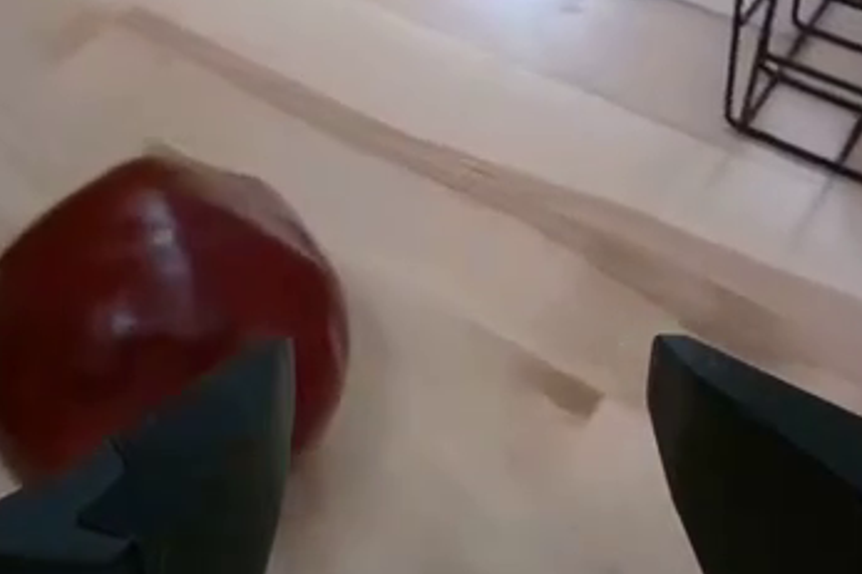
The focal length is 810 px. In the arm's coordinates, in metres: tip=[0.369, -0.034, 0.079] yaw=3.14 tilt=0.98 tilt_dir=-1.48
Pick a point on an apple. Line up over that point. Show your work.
Apple: at (155, 314)
Going straight down, the gripper lands at: (518, 553)
Offset right in the image ~ -0.060 m
Offset up in the image ~ 0.024 m
Image right, in the arm's axes = (cos(yaw), sin(yaw)) = (cos(3.14), sin(3.14)) = (-1.000, 0.002)
Image up, in the arm's axes = (-sin(yaw), cos(yaw)) = (-0.002, -1.000)
Move = offset right * image right + offset up * image up = -0.060 * (-1.000, 0.002) + 0.024 * (-0.002, -1.000) = (0.060, -0.024) m
New position = tip + move = (0.369, -0.034) + (0.060, -0.024) = (0.429, -0.058) m
Length of the move = sqrt(0.060**2 + (-0.024)**2) = 0.065 m
Lined up already (within 0.02 m)? 0.065 >= 0.02, so no
